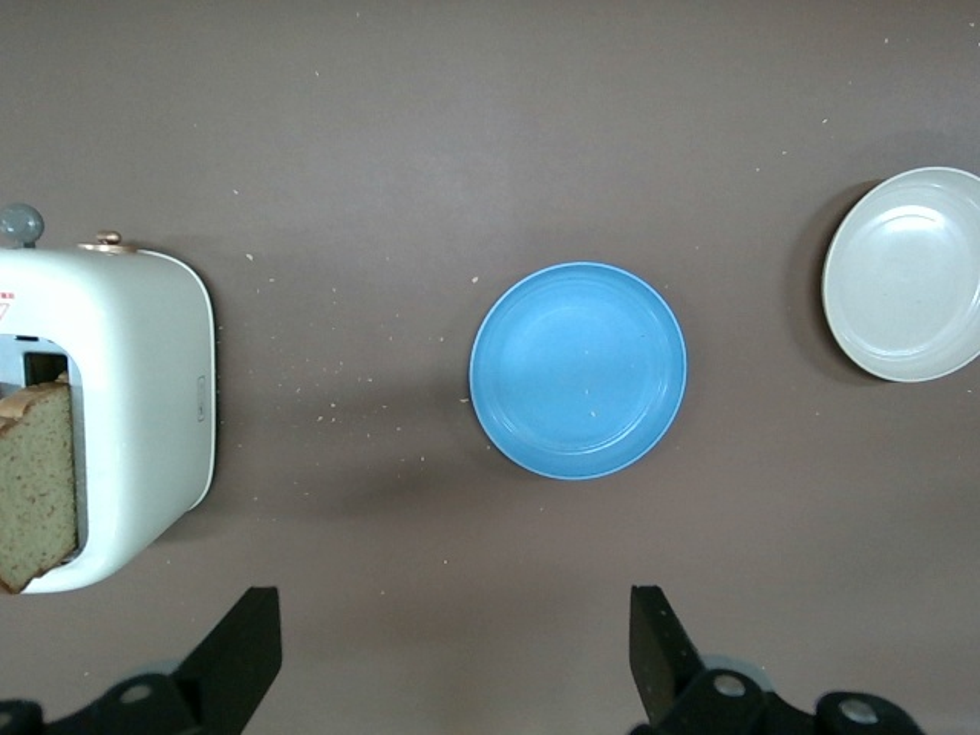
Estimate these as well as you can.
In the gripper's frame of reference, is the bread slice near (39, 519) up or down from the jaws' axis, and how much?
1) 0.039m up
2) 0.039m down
2
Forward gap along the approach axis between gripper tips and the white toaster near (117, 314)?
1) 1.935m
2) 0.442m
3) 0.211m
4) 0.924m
3
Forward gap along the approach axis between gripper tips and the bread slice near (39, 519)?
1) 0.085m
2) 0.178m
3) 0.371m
2
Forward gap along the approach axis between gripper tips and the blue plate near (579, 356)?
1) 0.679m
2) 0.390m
2
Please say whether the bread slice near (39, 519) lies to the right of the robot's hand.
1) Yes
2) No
2
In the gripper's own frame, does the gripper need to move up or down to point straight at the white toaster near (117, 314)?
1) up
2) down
1
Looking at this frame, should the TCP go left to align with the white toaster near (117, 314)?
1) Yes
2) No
1
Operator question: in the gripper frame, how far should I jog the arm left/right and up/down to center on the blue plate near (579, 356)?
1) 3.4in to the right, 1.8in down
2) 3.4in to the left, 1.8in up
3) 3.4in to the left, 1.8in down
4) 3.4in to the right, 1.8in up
4
